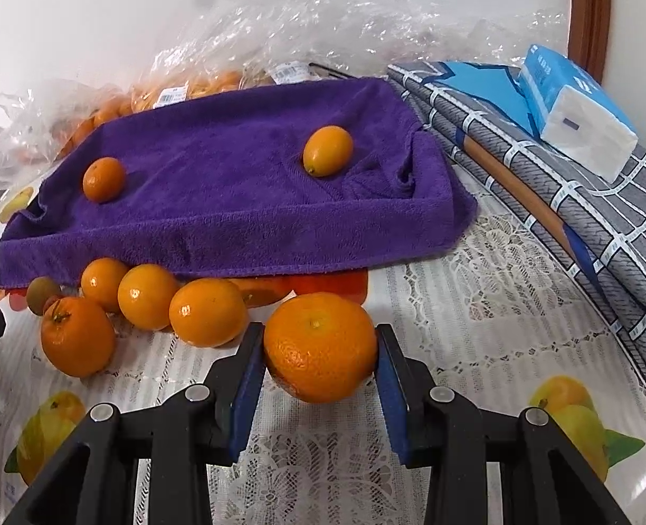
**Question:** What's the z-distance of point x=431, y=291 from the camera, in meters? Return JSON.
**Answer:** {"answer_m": 0.158}

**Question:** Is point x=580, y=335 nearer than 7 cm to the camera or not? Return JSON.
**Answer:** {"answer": false}

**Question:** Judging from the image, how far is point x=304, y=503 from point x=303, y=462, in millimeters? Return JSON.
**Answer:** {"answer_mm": 17}

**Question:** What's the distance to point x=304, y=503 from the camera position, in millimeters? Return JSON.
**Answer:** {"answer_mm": 97}

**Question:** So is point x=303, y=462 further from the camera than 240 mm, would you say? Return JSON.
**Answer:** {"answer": false}

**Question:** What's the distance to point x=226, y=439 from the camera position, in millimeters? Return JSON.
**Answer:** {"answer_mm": 67}

